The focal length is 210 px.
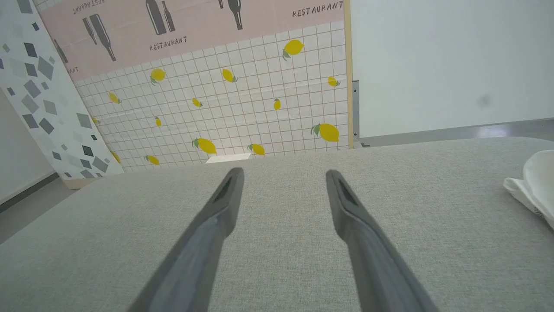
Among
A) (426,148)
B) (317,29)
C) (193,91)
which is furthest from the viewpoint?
(193,91)

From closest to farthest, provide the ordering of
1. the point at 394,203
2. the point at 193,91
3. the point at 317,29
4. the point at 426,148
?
the point at 394,203
the point at 426,148
the point at 317,29
the point at 193,91

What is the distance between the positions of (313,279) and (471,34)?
44.37 inches

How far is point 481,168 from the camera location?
0.995 feet

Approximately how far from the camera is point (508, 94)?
88.1cm

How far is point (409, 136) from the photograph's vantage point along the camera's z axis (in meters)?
1.05

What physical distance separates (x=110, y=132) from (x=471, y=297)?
1414mm

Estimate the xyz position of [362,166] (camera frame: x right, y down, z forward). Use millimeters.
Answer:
(145, 20, 357)

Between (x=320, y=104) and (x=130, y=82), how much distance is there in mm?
855

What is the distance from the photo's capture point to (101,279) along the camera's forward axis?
241 mm

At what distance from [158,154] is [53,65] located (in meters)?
0.64

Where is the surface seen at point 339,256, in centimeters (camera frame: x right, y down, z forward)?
(6.3, 10.2, 21.2)

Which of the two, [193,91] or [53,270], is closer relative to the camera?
[53,270]

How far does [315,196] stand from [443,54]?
0.97m

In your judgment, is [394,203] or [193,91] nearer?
[394,203]

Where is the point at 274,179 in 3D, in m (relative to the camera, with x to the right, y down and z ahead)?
(-0.004, 0.042, 0.367)

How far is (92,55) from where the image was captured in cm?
91.1

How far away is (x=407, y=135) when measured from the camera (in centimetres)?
104.8

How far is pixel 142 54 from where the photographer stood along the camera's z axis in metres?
0.88

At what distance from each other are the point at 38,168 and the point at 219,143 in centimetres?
163.3

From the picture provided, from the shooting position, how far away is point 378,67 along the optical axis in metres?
0.92

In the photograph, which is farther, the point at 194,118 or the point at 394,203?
the point at 194,118

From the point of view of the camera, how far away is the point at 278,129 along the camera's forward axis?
3.099 ft
